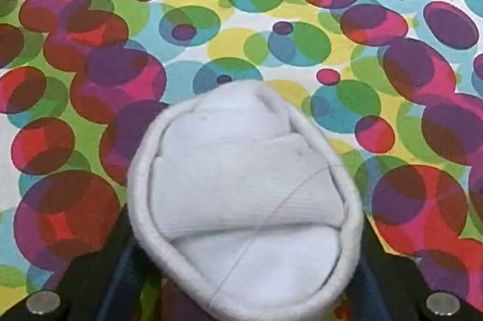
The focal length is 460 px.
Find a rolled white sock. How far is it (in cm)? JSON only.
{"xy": [245, 205], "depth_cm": 9.0}
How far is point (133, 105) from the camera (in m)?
0.156
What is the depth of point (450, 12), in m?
0.192
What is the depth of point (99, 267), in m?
0.087
